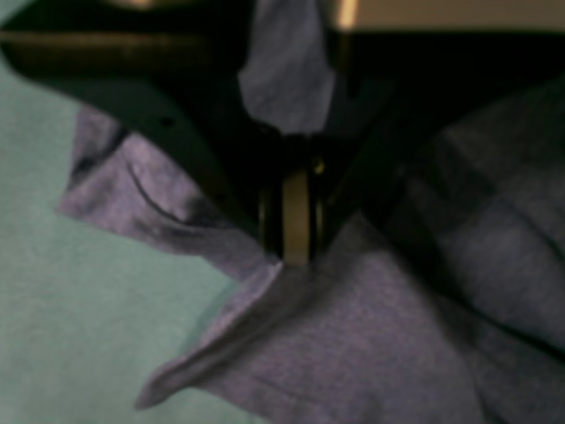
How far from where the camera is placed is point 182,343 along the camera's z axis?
0.180 m

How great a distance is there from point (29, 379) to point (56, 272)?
0.066 m

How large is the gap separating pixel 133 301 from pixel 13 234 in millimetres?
82

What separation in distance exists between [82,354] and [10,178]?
0.109m

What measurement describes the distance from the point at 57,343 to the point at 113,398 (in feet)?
0.150

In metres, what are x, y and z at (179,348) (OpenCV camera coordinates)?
(-0.058, 0.077, 0.180)

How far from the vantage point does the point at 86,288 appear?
0.184 m

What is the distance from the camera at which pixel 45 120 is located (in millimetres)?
180

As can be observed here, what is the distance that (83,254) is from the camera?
0.183m

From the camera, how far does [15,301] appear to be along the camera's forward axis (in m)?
0.190

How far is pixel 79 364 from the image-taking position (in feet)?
0.608

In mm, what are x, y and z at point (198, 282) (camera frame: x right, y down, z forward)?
(-47, 39, 177)

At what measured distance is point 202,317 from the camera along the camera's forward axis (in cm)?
17.8

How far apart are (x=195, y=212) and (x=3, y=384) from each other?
166 mm

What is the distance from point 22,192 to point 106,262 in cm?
6.3

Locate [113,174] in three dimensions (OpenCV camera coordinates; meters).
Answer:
(-0.084, -0.019, 0.160)

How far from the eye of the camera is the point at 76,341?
0.608 ft

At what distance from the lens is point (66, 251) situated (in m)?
0.184
